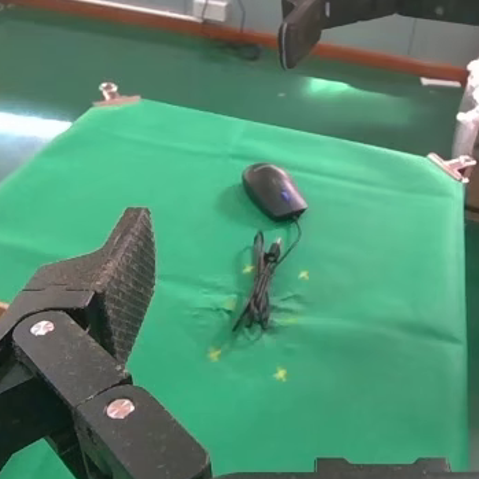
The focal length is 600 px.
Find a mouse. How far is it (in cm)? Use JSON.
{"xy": [276, 191], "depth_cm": 76.1}
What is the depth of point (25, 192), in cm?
75.7
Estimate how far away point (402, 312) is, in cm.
64.0
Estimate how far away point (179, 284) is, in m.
0.646
